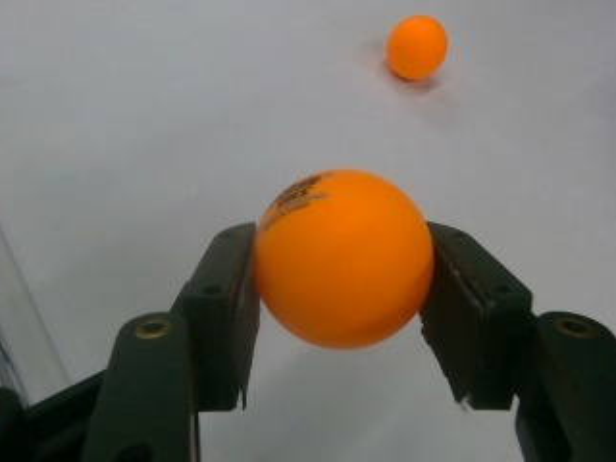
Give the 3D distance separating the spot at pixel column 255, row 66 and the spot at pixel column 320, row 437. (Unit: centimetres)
21.7 cm
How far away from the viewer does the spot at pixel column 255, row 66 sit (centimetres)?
26.7 cm
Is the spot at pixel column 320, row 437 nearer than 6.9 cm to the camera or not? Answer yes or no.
no
